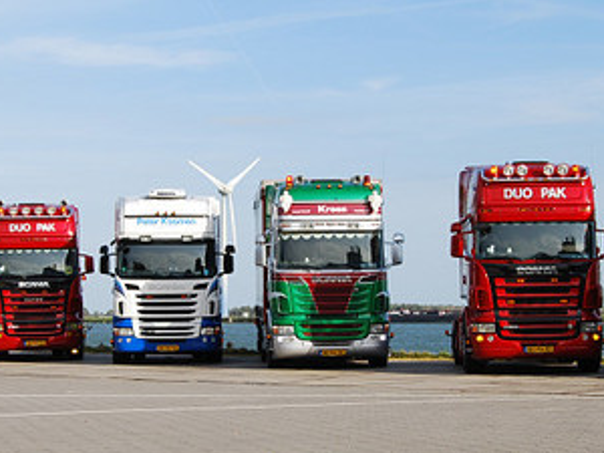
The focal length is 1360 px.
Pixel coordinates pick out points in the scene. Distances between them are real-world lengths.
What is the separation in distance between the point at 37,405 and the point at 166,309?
44.3ft

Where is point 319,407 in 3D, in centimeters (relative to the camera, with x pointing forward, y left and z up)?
(1892, -24, -254)

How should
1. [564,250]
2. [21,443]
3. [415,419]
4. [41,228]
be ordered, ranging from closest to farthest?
1. [21,443]
2. [415,419]
3. [564,250]
4. [41,228]

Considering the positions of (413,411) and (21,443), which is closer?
(21,443)

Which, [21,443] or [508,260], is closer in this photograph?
[21,443]

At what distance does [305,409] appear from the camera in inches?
733

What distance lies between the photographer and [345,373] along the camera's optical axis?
29116mm

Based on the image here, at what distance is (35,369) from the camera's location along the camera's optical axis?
31538 mm

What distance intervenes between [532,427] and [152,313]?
731 inches

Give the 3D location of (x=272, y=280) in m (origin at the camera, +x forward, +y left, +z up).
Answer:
(30.19, 0.65, -1.21)

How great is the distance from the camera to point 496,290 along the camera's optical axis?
88.4ft

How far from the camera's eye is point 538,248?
26.9m

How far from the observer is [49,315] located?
1394 inches

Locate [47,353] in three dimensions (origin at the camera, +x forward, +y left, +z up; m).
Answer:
(43.39, 8.22, -4.09)

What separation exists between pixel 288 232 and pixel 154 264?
4.41 m

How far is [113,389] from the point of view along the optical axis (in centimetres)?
2347

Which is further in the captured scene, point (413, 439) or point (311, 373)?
point (311, 373)

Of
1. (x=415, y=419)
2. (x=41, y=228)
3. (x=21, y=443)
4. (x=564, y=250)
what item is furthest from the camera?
(x=41, y=228)

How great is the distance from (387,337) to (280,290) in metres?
2.64

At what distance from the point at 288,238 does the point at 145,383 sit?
5937 mm

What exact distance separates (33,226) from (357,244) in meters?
9.65

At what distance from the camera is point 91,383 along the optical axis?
25535mm

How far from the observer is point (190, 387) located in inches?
948
